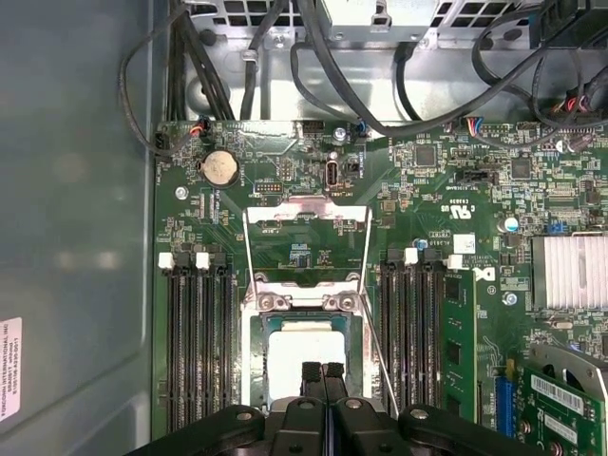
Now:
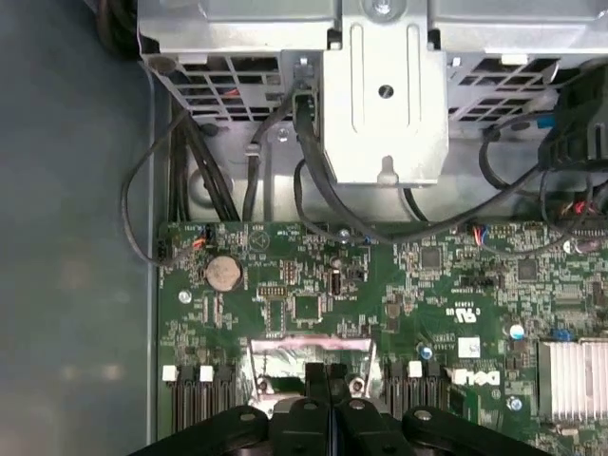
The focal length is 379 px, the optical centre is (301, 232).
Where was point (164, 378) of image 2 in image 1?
[160, 265]
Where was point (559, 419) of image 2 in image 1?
[553, 313]
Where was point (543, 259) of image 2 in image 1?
[536, 158]
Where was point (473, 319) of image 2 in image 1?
[468, 216]
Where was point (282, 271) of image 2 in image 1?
[279, 167]
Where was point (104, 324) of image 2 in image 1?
[100, 184]
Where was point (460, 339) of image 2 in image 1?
[455, 236]
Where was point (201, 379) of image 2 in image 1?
[198, 266]
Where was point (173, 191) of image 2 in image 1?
[171, 96]
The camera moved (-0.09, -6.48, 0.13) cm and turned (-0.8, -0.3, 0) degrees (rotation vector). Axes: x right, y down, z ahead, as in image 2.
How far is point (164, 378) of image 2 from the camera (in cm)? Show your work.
Same point in image 1: (160, 265)
Lens distortion: small
Corrected for the turn = (160, 265) rotated by (0.8, 0.3, 0) degrees = (162, 260)
Disparity in y = 260 − 378 = -118 px
Pixels from centre = 260 − 232 = 28 px
Depth = (focal length × move down − pixels from centre × move ahead) ÷ disparity = (379 × (-6.48) − 28 × 0.13) ÷ (-118) = (-2455.92 − 3.64) ÷ (-118) = -2459.56 ÷ (-118) = 20.8 cm
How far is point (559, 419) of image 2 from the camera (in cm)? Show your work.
Same point in image 1: (553, 313)
Lens distortion: small
Corrected for the turn = (553, 313) rotated by (0.8, 0.3, 0) degrees = (555, 308)
Disparity in y = 308 − 419 = -111 px
Pixels from centre = 308 − 232 = 76 px
Depth = (focal length × move down − pixels from centre × move ahead) ÷ disparity = (379 × (-6.48) − 76 × 0.13) ÷ (-111) = (-2455.92 − 9.88) ÷ (-111) = -2465.8 ÷ (-111) = 22.2 cm
